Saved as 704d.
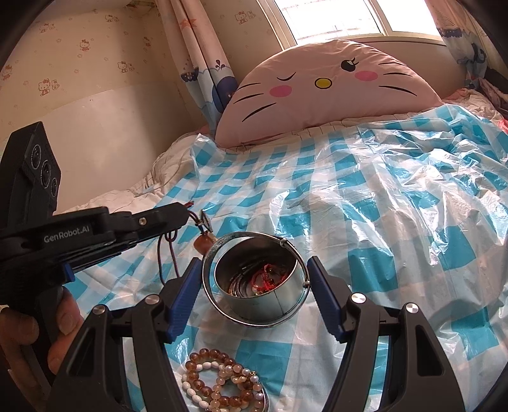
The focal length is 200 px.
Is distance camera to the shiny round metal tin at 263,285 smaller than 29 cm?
yes
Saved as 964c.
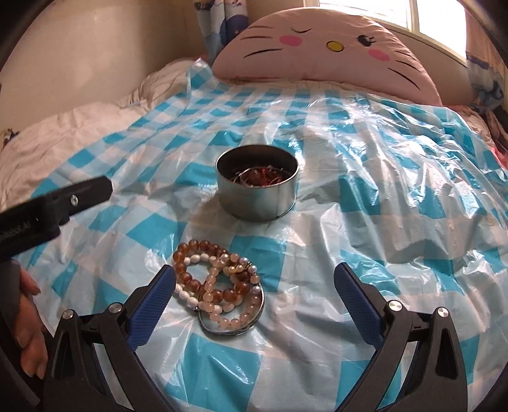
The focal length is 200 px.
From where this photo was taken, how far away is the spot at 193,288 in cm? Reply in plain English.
Somewhere near 15.0 cm.
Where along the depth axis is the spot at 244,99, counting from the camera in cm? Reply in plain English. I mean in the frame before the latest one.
The camera is 80.9 cm from the spot at 244,99.
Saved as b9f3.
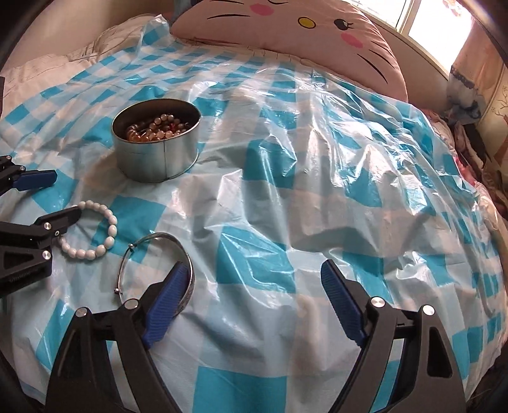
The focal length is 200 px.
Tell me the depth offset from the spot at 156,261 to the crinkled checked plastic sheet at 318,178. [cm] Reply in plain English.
The crinkled checked plastic sheet at 318,178 is farther by 7.1 cm.
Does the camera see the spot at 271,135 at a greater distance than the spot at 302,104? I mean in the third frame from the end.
yes
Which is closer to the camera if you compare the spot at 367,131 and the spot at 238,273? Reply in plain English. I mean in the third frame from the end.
The spot at 238,273 is in front.
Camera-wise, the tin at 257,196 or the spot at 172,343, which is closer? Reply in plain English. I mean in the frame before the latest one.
Closer: the spot at 172,343
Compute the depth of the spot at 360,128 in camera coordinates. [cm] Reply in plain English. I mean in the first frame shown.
Close to 58.7 cm.
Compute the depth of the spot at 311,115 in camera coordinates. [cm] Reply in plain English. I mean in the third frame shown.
Close to 26.4 cm.
